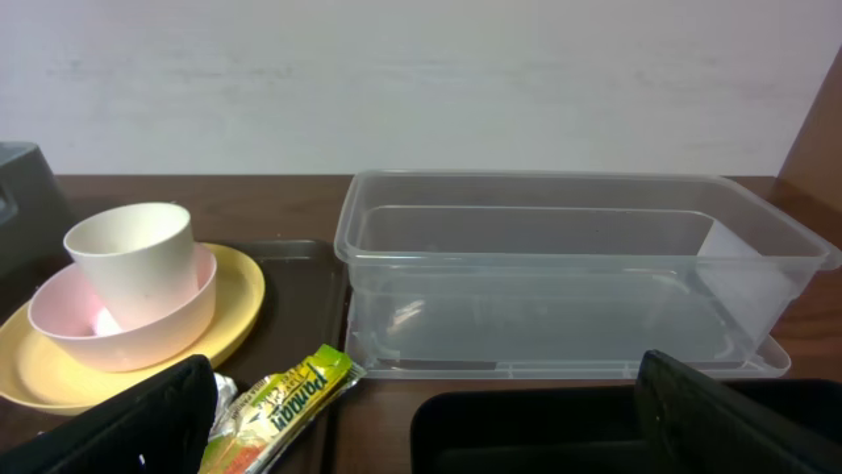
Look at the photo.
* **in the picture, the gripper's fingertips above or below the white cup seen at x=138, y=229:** below
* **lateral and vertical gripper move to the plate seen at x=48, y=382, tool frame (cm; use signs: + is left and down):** 24.9, 13.7
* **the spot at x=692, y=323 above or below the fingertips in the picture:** above
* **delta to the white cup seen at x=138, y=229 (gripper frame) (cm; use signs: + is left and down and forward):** 20.7, 5.5, 21.3
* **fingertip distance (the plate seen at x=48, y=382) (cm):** 31.8
